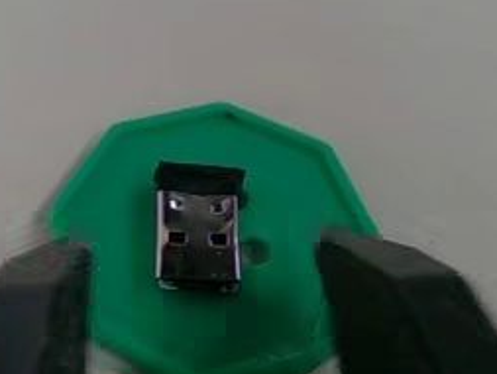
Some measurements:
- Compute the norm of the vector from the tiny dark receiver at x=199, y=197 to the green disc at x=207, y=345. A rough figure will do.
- 0.02 m
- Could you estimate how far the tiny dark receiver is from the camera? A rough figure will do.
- 0.12 m
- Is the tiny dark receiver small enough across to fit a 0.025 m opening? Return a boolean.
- True
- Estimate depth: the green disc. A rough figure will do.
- 0.11 m
